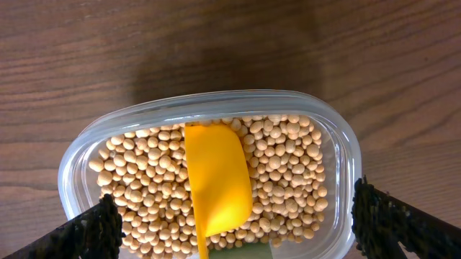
> How far apart are the fingertips and the scoop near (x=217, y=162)?
A: 0.02 m B: 0.04 m
B
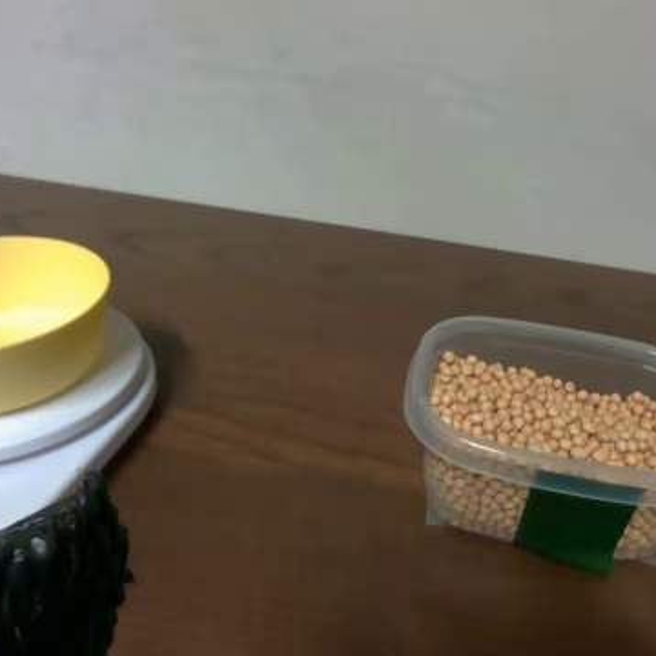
> How far apart are the fingertips and the green label?
A: 0.11 m B: 0.07 m C: 0.04 m D: 0.19 m
D
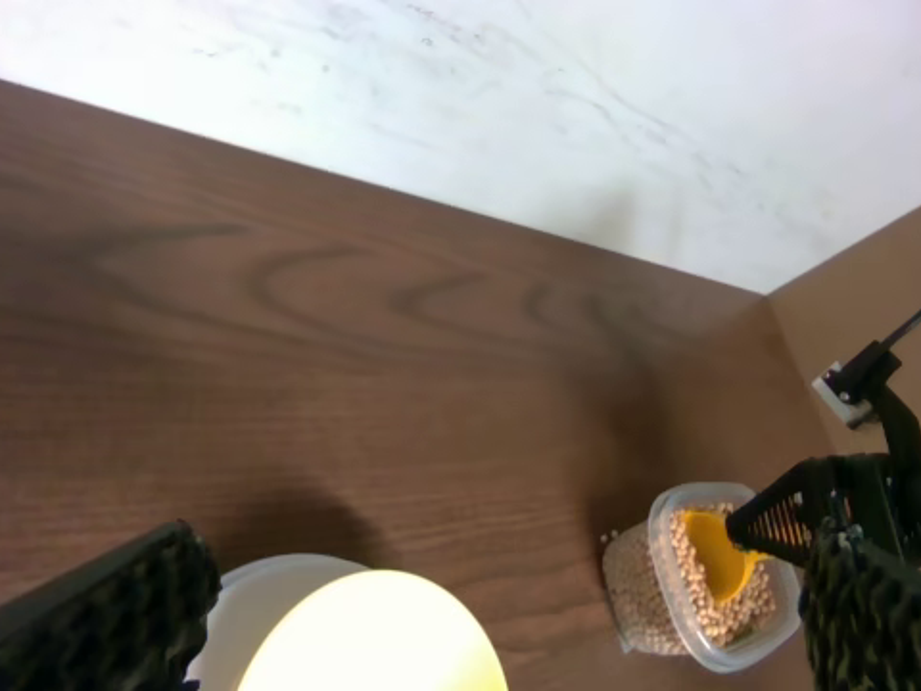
> How far apart are the fingertips and the yellow scoop?
A: 0.64 m B: 0.40 m
B
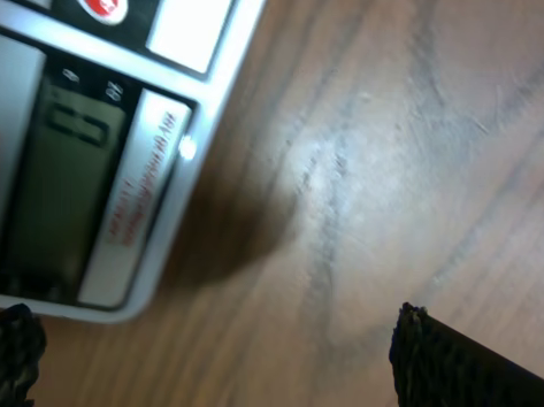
> How far apart are the fingertips and the scale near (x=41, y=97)?
A: 0.07 m B: 0.03 m C: 0.33 m D: 0.15 m
A
